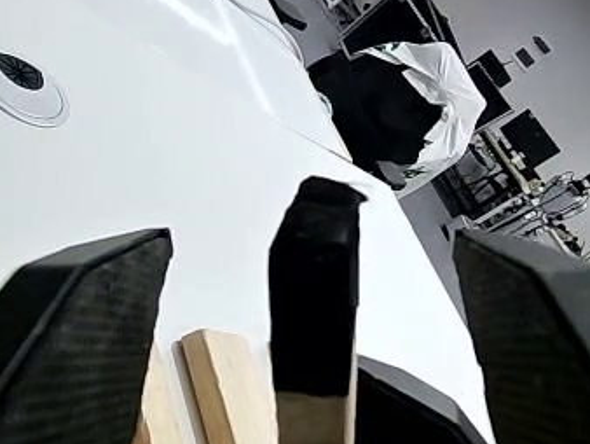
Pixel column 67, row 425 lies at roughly 67 millimetres from the camera.
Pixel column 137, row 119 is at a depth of 405 millimetres.
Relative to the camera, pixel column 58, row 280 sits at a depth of 69 millimetres.
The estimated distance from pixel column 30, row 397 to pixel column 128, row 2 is 529 millimetres.
